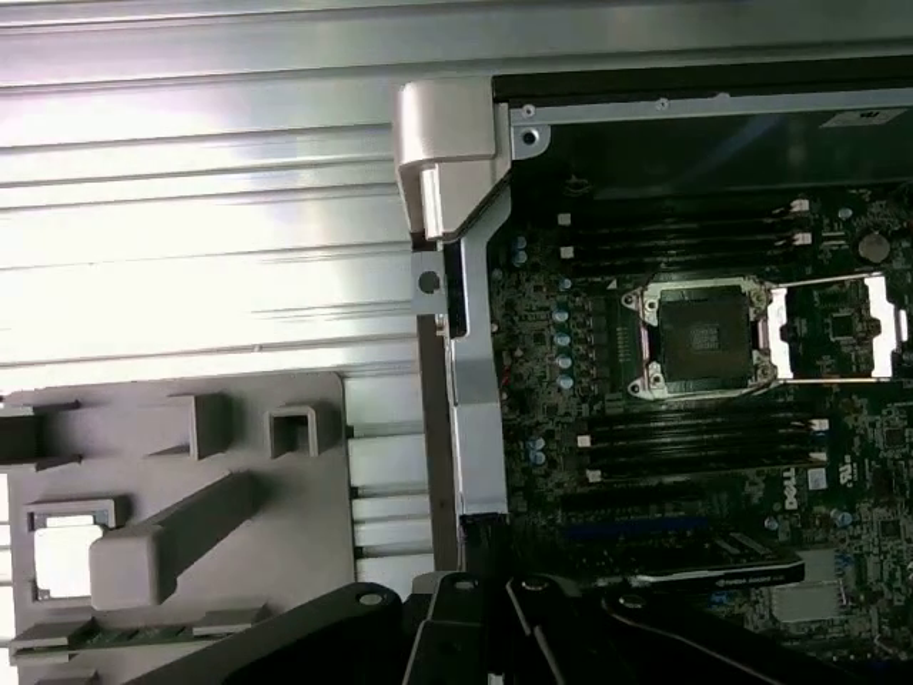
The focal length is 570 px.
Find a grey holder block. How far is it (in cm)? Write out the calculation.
Location: (207, 410)
Opposite edges: (191, 396), (191, 458)
Apparent span = 458 − 396 = 62 px
Real span ≈ 3.6 cm
Distance = focal length × real span ÷ apparent span = 570 × 3.6 ÷ 62 = 33.1 cm
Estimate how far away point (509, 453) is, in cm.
35.4
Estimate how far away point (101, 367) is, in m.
0.367
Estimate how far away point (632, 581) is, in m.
0.289
